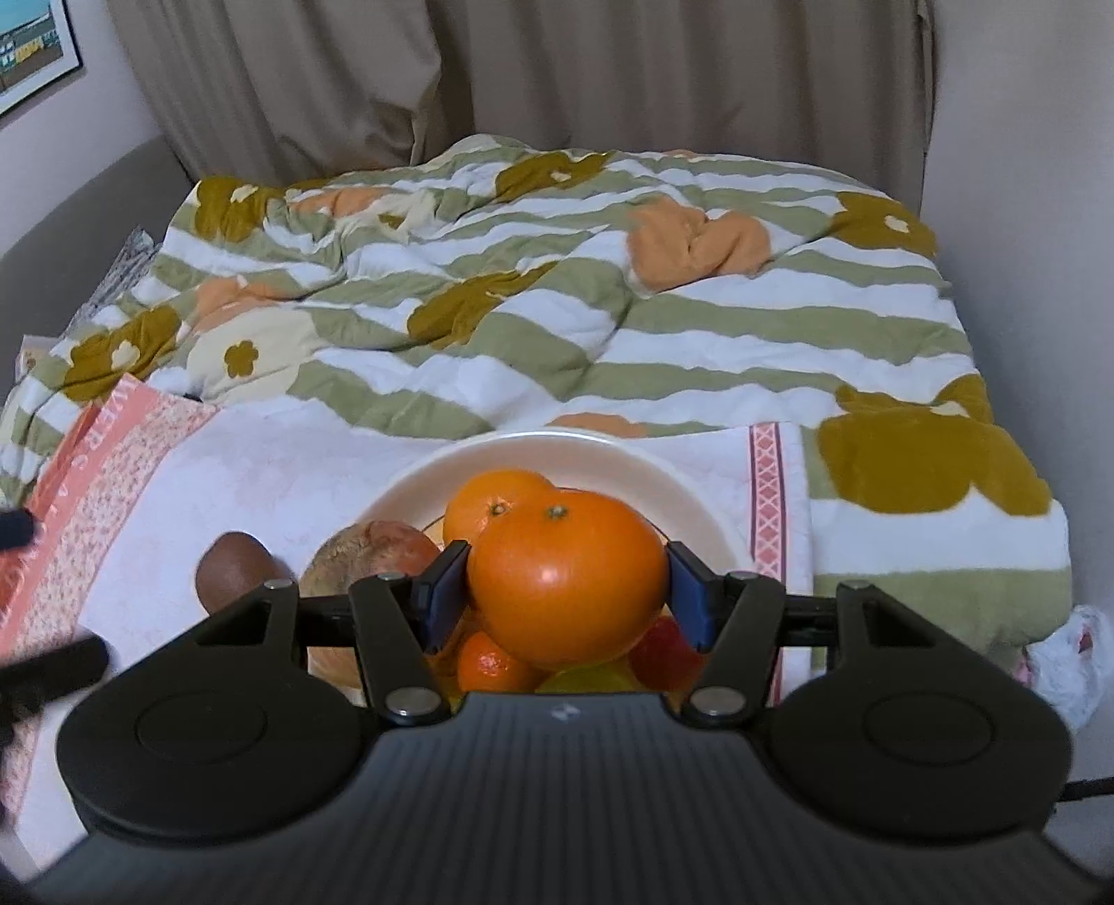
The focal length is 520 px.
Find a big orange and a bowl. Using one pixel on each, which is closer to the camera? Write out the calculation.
Big orange: pixel (570, 573), depth ≈ 11.2 cm
Bowl: pixel (582, 460), depth ≈ 25.9 cm
Compare the depths: 11.2 < 25.9
Closer: big orange
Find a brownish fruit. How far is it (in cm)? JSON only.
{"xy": [237, 564], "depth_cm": 23.0}
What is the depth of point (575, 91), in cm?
109.1
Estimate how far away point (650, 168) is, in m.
0.956
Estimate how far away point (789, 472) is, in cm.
26.1
